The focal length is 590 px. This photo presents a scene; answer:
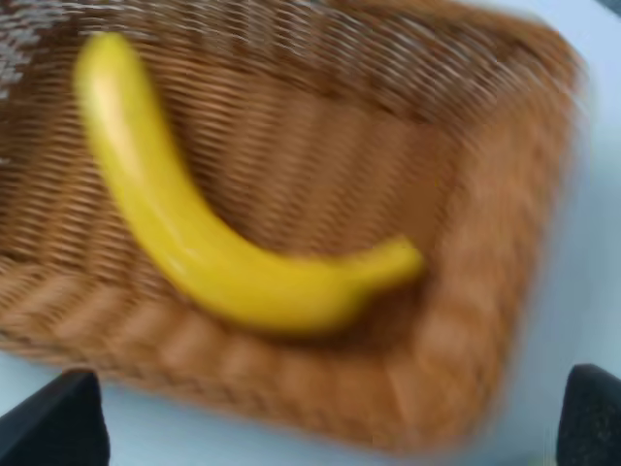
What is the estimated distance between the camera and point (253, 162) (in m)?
0.31

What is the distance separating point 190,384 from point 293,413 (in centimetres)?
4.2

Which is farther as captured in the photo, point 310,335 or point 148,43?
point 148,43

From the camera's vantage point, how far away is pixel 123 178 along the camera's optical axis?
28.7 centimetres

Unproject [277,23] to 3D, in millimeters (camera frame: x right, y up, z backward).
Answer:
(-18, 104, -295)

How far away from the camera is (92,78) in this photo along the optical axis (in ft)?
0.99

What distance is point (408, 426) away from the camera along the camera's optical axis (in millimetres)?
232

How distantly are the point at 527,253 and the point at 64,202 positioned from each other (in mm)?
229

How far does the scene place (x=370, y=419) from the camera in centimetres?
23.2

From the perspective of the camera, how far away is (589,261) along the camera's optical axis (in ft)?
1.02

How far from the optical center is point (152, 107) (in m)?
0.30

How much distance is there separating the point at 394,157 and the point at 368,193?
0.02 metres

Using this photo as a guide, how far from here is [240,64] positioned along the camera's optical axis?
31.8cm

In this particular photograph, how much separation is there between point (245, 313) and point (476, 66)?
0.15 meters

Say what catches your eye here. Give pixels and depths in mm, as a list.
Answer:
- banana (222, 263): 268 mm

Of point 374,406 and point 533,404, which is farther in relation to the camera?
point 533,404

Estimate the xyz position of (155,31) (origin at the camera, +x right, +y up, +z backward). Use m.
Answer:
(-0.085, 0.110, -0.323)
